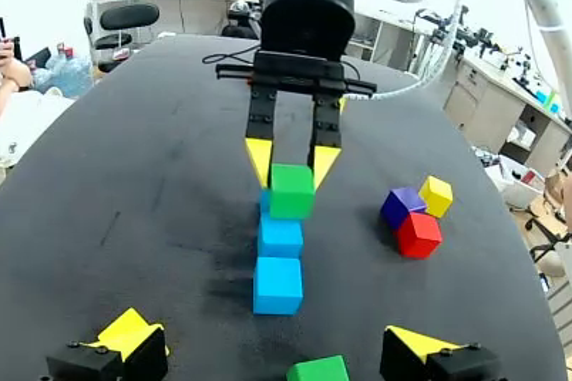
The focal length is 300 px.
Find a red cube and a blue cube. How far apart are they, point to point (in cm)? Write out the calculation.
Red cube: pixel (419, 236), depth ≈ 24.1 cm
Blue cube: pixel (276, 282), depth ≈ 19.3 cm
Difference in the image plane ≈ 12.9 cm
Depth difference = 24.1 - 19.3 = 4.8 cm
Distance = √(difference in the image plane² + depth difference²) = √(12.9² + 4.8²) = 13.8 cm
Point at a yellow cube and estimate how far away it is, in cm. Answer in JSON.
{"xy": [434, 192], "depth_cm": 28.8}
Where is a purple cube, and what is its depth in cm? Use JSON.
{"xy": [403, 201], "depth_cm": 26.8}
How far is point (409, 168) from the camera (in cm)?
36.5
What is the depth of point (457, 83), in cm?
168.2
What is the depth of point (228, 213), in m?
0.266
